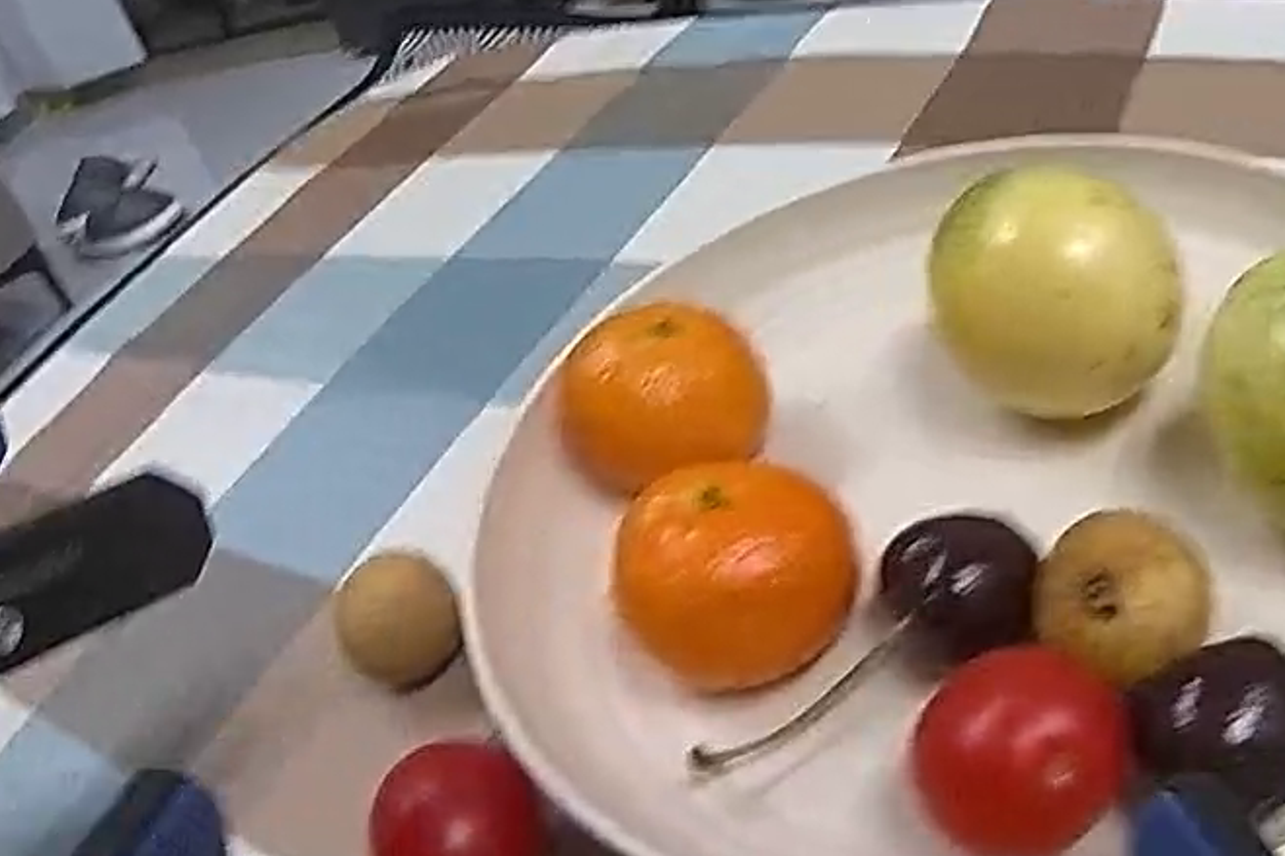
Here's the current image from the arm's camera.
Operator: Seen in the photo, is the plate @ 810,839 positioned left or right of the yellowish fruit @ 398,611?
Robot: Right
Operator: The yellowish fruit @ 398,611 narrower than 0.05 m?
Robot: Yes
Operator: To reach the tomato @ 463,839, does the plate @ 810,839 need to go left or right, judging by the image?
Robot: Left
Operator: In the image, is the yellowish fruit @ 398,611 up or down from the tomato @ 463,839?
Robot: Up
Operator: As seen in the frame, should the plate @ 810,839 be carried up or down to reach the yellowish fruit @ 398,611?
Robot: Up
